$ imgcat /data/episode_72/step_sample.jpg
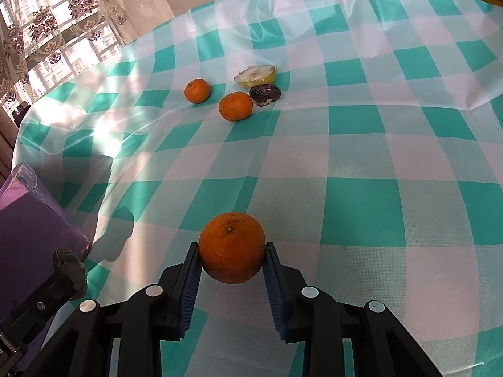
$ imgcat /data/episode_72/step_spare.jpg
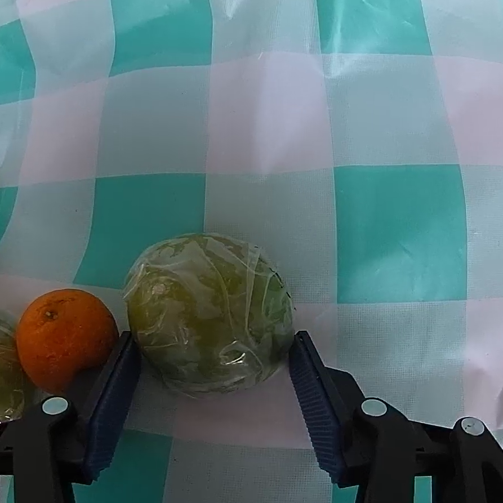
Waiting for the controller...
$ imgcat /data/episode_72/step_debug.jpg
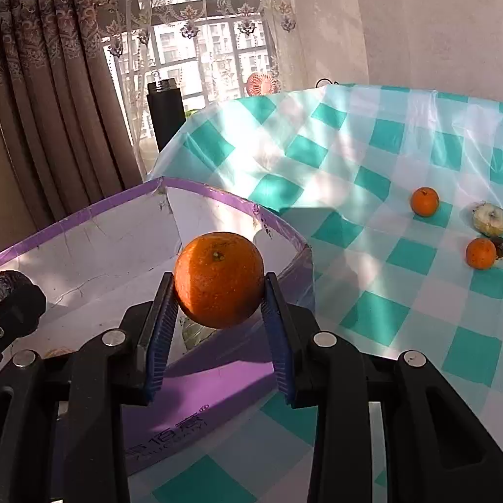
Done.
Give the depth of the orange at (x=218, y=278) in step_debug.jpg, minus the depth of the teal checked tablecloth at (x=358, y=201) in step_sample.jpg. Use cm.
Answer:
-3.3 cm
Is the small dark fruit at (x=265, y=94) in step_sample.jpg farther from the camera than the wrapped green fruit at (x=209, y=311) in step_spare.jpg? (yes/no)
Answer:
Yes
